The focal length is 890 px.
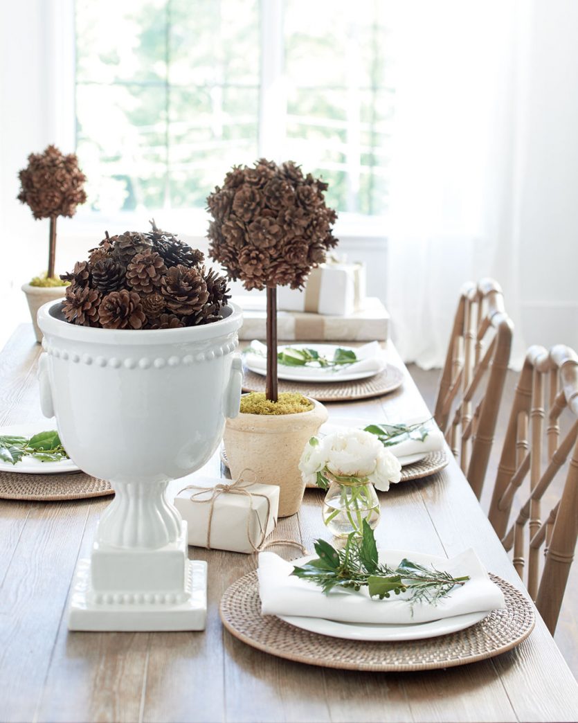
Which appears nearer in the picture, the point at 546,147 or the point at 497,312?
the point at 497,312

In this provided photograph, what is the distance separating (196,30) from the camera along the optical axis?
4.59 metres

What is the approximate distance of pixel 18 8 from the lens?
4.35 metres

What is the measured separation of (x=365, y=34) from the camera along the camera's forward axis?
4672 millimetres

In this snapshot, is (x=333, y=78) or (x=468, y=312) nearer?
(x=468, y=312)

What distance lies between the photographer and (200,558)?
107 centimetres

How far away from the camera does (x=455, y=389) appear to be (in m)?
2.16

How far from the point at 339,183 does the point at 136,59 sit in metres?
1.25

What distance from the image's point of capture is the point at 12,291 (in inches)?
171

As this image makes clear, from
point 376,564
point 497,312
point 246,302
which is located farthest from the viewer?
point 246,302

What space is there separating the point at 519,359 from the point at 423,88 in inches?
58.6

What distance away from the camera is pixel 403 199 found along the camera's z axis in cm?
455

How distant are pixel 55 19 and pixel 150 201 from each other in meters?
1.00

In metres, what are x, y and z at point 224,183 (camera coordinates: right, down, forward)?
(-0.09, -0.24, 1.18)

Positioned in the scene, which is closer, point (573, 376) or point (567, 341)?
point (573, 376)

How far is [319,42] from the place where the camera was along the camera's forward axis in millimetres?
4672

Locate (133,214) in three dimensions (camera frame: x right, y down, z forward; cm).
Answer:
(-83, -78, 476)

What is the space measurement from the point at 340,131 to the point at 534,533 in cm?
359

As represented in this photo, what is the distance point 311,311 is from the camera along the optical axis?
2307 millimetres

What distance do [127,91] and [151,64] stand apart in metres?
0.19

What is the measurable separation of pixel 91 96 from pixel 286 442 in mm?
3909

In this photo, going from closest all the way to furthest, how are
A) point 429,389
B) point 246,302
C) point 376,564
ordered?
point 376,564 → point 246,302 → point 429,389

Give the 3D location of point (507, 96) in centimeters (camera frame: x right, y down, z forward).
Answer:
(111, -134, 453)
